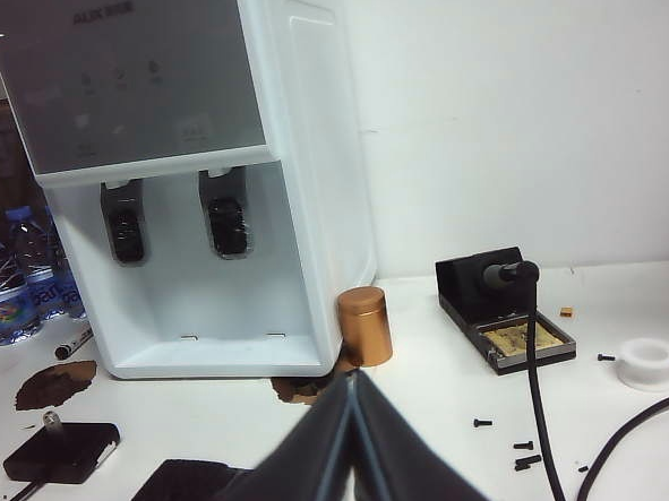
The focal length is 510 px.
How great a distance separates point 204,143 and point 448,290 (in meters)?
0.294

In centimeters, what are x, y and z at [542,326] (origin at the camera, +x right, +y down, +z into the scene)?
(19.9, 7.2, 49.0)

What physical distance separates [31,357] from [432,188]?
0.540 metres

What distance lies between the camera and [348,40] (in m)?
0.594

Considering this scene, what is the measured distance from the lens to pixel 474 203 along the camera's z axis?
0.631 m

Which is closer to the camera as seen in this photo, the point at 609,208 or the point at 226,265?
the point at 226,265

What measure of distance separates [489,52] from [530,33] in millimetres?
45

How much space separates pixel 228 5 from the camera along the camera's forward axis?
1.182 ft

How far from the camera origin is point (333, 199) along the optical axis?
1.633 feet

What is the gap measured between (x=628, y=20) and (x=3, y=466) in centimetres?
70.9

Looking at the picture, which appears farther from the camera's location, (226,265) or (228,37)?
(226,265)

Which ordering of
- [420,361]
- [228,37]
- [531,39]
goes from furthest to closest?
[531,39] > [420,361] > [228,37]

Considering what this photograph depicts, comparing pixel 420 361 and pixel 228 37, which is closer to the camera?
pixel 228 37

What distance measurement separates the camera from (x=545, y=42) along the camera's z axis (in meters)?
0.552

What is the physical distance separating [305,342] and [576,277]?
12.87 inches

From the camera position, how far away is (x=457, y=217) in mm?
642

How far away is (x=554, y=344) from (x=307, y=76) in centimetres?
32.1

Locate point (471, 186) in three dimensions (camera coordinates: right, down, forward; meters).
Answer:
(0.167, -0.079, 0.625)

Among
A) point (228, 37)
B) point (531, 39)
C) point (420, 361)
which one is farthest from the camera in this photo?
point (531, 39)

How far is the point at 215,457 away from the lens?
15.99 inches

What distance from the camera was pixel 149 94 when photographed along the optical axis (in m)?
0.399

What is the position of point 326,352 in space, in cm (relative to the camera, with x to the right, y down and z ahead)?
(-0.7, 9.4, 47.2)

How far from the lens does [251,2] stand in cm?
35.9
